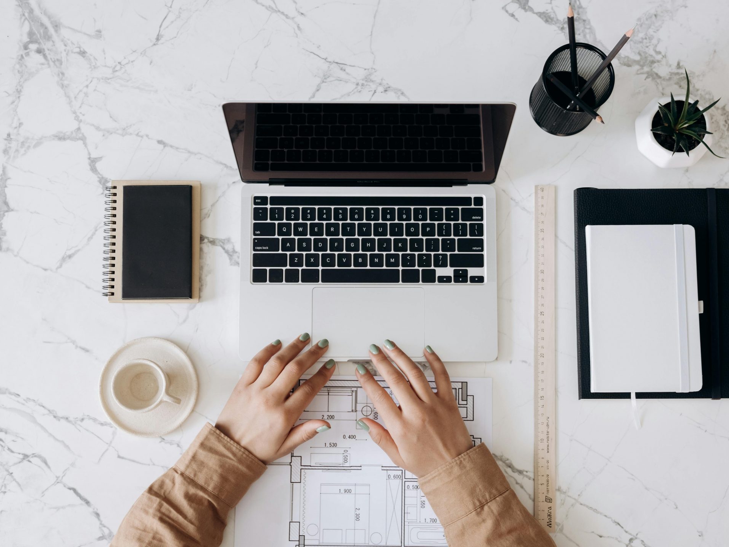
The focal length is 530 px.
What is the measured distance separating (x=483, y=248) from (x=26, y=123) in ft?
2.86

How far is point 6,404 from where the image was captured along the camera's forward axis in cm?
96

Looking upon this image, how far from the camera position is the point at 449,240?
917 millimetres

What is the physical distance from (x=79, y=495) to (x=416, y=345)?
0.65m

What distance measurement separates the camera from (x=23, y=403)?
0.96 meters

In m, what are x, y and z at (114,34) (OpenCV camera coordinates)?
(-0.46, -0.45, 1.00)

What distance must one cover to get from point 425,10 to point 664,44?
0.45 meters

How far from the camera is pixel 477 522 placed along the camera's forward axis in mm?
827

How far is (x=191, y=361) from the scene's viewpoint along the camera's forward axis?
0.94 metres

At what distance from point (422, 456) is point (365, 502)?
0.49ft

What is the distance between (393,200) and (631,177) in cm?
44

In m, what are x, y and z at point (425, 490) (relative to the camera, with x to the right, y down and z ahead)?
(0.10, 0.35, 0.86)

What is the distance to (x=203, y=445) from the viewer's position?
0.88 meters

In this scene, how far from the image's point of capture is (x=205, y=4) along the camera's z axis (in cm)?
99

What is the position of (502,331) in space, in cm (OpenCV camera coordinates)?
(25, 10, 94)

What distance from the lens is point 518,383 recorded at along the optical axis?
0.93 m

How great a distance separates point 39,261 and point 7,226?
0.09 m

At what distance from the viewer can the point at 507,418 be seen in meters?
0.93
